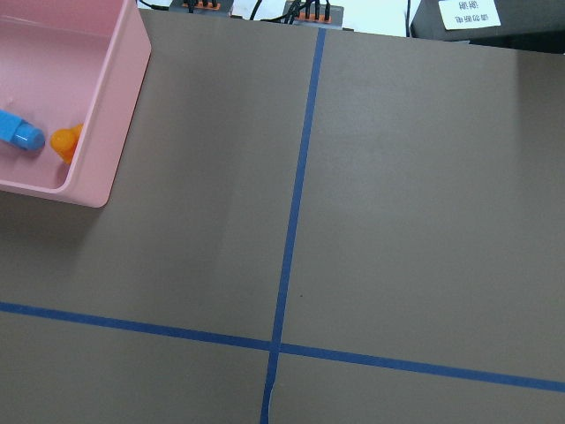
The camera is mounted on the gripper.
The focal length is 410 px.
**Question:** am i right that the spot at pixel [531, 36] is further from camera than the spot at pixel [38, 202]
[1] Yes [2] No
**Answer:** [1]

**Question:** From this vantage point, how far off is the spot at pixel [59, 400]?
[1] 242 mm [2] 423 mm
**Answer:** [2]

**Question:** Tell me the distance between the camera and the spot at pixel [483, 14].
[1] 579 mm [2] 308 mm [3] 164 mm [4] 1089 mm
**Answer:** [1]

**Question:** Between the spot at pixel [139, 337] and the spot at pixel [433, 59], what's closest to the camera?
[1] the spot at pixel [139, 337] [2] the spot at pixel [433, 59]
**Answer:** [1]

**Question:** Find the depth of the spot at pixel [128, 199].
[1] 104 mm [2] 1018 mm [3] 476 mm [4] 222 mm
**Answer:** [3]

